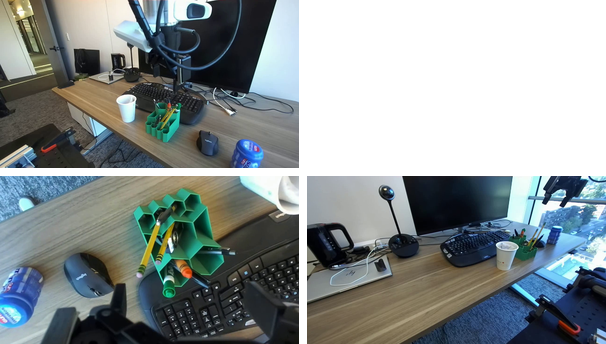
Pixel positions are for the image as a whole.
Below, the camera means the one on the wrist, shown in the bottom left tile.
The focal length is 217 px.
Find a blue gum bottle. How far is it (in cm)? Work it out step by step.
Position in the image: (16, 294)
Edge pixels: (1, 326), (35, 269)
Span in the image = √((35 - 1)² + (326 - 269)²) = 66 px
True span ≈ 10.5 cm
Depth = focal length × true span / span in the image = 217 × 10.5 / 66 = 34.5 cm
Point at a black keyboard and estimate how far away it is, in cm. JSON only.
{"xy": [235, 327], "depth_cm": 48.6}
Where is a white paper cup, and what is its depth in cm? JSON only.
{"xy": [262, 185], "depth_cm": 30.4}
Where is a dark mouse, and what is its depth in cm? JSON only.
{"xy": [82, 275], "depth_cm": 37.5}
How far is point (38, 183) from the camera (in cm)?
99.3
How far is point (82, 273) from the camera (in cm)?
37.4
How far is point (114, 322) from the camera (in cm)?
10.8
